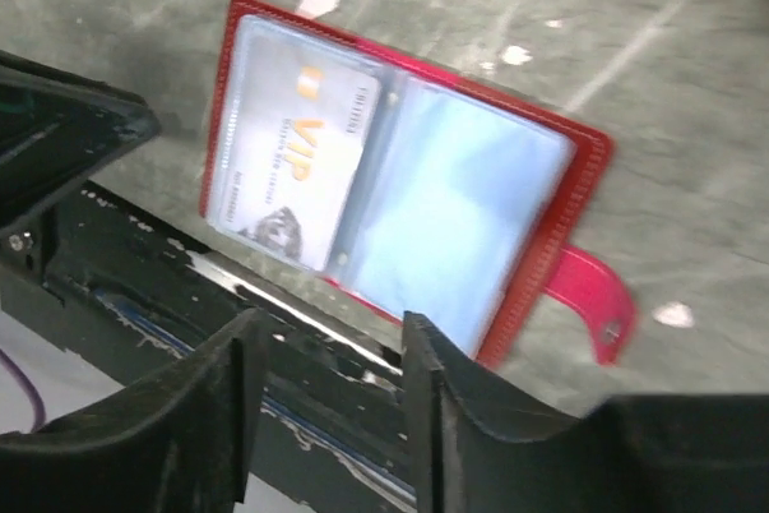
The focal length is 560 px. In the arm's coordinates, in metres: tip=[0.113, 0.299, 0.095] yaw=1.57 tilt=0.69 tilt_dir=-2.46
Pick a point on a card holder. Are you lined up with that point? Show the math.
Card holder: pixel (407, 183)
Spot straight below the gripper: (436, 243)
Offset right in the picture ≈ -0.013 m
Offset up in the picture ≈ 0.022 m
Picture right, in the arm's axes = (cos(yaw), sin(yaw)) = (cos(1.57), sin(1.57)) = (0.001, 1.000)
Picture up, in the arm's axes = (-sin(yaw), cos(yaw)) = (-1.000, 0.001)
Move = offset right × picture right + offset up × picture up = -0.013 × (0.001, 1.000) + 0.022 × (-1.000, 0.001) = (-0.022, -0.013) m
Target = tip + move = (0.113, 0.299) + (-0.022, -0.013) = (0.091, 0.286) m
Distance to move = √((-0.022)² + (-0.013)²) = 0.026 m
Lined up (within 0.02 m)? 0.026 ≥ 0.02, so no
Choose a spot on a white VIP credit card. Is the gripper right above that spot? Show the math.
White VIP credit card: pixel (306, 95)
Spot straight below the gripper: (436, 243)
Offset right in the picture ≈ -0.053 m
Offset up in the picture ≈ 0.054 m
Picture right, in the arm's axes = (cos(yaw), sin(yaw)) = (cos(1.57), sin(1.57)) = (0.001, 1.000)
Picture up, in the arm's axes = (-sin(yaw), cos(yaw)) = (-1.000, 0.001)
Move = offset right × picture right + offset up × picture up = -0.053 × (0.001, 1.000) + 0.054 × (-1.000, 0.001) = (-0.054, -0.053) m
Target = tip + move = (0.113, 0.299) + (-0.054, -0.053) = (0.059, 0.246) m
Distance to move = √((-0.054)² + (-0.053)²) = 0.076 m
Lined up (within 0.02 m)? 0.076 ≥ 0.02, so no
